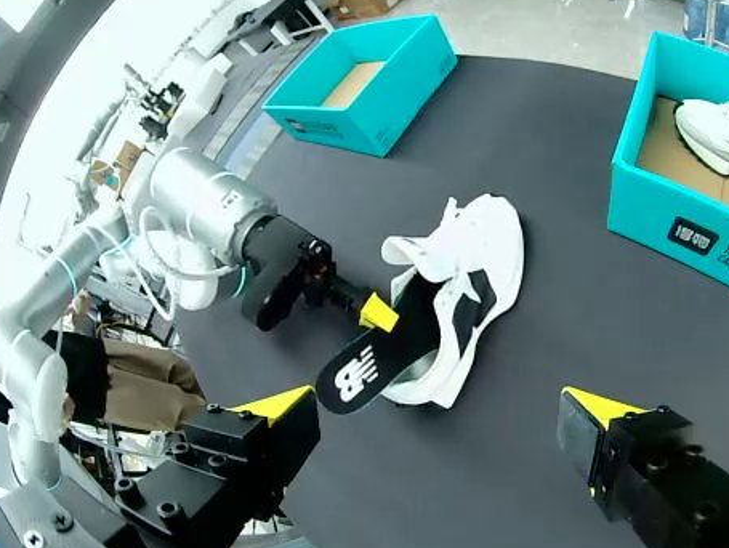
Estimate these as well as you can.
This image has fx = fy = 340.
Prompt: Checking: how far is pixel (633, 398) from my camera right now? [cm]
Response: 27.0 centimetres

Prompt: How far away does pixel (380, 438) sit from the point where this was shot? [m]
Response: 0.437 metres

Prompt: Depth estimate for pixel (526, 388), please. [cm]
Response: 35.1 centimetres

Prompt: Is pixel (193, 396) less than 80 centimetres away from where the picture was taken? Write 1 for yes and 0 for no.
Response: 0

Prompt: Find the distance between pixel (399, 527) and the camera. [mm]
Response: 372 millimetres

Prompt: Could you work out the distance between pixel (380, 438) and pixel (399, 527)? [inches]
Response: 5.5 inches

